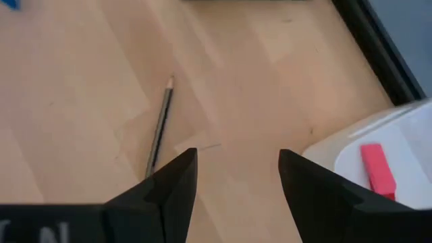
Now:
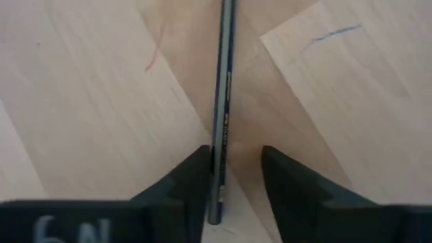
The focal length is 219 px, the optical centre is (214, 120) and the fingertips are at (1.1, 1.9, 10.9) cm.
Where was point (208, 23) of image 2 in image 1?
[148, 140]
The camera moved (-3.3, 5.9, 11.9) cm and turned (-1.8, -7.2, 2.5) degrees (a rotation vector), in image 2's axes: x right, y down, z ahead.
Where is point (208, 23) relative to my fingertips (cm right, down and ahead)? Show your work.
Same point in image 1: (148, 140)
Lens distortion: small
Without the rotation = (148, 140) rotated by (1.8, 7.2, -2.5) degrees = (178, 135)
Shift in y = 135 - 23 = 112 px
Pixels from centre = 135 - 120 = 15 px
Depth = (focal length × move down - pixels from centre × move ahead) / shift = (219 × 5.9 - 15 × 11.9) / 112 = (1292.1 - 178.5) / 112 = 1113.6 / 112 = 9.9 cm
Right of the camera = (x - centre x) × depth / focal length = (208 - 214) × 9.9 / 219 = -0.3 cm
Down from the camera = (y - centre y) × depth / focal length = (23 - 120) × 9.9 / 219 = -4.4 cm
From the fingertips = (right, down, depth) - fingertips = (-0.3, -4.4, 9.9) - (1.1, 1.9, 10.9) = (-1.4, -6.3, -1.0) cm
Would closing now pinch that exact spot? no
